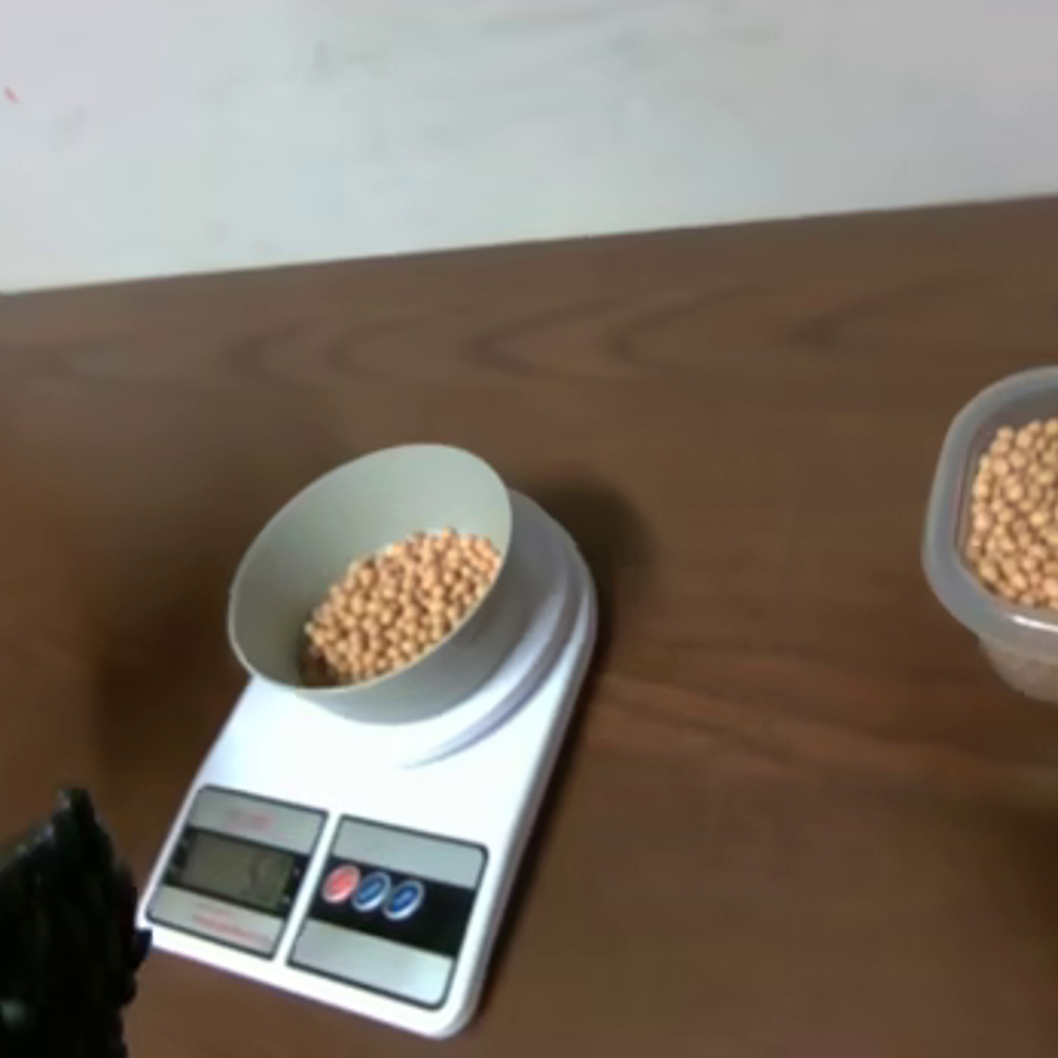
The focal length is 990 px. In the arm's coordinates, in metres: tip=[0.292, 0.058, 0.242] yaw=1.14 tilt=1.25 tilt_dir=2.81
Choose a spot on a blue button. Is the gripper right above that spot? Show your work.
Blue button: at (376, 885)
Going straight down, the gripper lands: below the picture
Offset right in the picture ≈ -0.144 m
Offset up in the picture ≈ 0.117 m
Picture right, in the arm's axes = (cos(yaw), sin(yaw)) = (cos(1.14), sin(1.14)) = (0.418, 0.909)
Picture up, in the arm's axes = (-sin(yaw), cos(yaw)) = (-0.909, 0.418)
Move = offset right × picture right + offset up × picture up = -0.144 × (0.418, 0.909) + 0.117 × (-0.909, 0.418) = (-0.167, -0.082) m
Target = tip + move = (0.292, 0.058) + (-0.167, -0.082) = (0.125, -0.024) m
Distance to move = √((-0.167)² + (-0.082)²) = 0.186 m
Lined up (within 0.02 m)? 0.186 ≥ 0.02, so no
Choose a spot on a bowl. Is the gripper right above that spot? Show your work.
Bowl: at (416, 489)
Going straight down, the gripper lands: below the picture
Offset right in the picture ≈ -0.124 m
Offset up in the picture ≈ 0.263 m
Picture right, in the arm's axes = (cos(yaw), sin(yaw)) = (cos(1.14), sin(1.14)) = (0.418, 0.909)
Picture up, in the arm's axes = (-sin(yaw), cos(yaw)) = (-0.909, 0.418)
Move = offset right × picture right + offset up × picture up = -0.124 × (0.418, 0.909) + 0.263 × (-0.909, 0.418) = (-0.291, -0.003) m
Target = tip + move = (0.292, 0.058) + (-0.291, -0.003) = (0.001, 0.055) m
Distance to move = √((-0.291)² + (-0.003)²) = 0.291 m
Lined up (within 0.02 m)? 0.291 ≥ 0.02, so no
